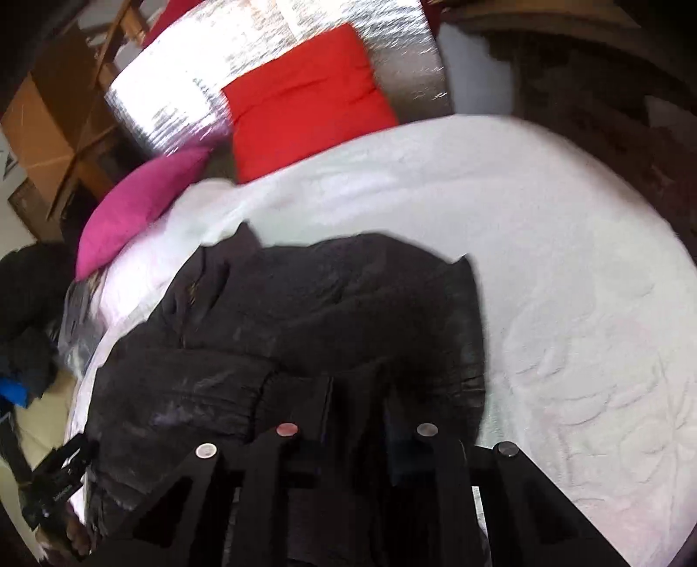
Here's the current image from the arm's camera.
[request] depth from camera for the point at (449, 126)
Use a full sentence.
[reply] The range from the camera to the point at (449, 126) is 36.3 cm.
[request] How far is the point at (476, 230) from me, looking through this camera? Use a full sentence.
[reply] The camera is separated from the point at (476, 230) by 21.1 cm.
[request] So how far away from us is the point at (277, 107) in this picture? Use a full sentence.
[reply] The range from the camera to the point at (277, 107) is 48.3 cm.
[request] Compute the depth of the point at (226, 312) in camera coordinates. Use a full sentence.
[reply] The estimated depth of the point at (226, 312) from the camera is 23.1 cm.
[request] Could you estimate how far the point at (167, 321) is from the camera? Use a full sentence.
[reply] The picture puts the point at (167, 321) at a depth of 27.2 cm.
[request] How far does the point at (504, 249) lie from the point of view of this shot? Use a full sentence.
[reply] Along the camera's viewing axis, the point at (504, 249) is 19.0 cm out.
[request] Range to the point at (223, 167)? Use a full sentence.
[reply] The distance between the lens and the point at (223, 167) is 66.3 cm.
